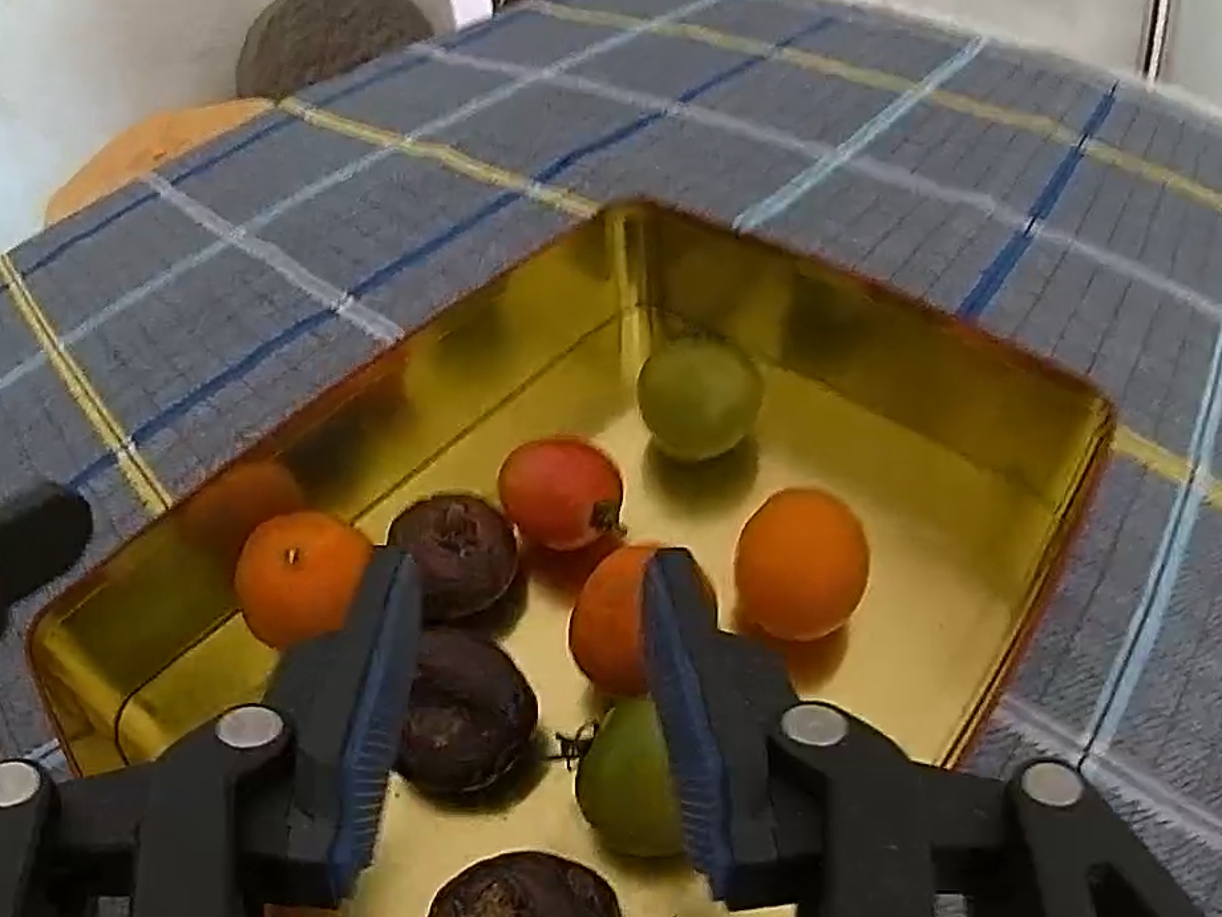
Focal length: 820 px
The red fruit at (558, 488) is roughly 3.3 centimeters across.
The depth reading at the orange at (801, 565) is 18.1 centimeters.
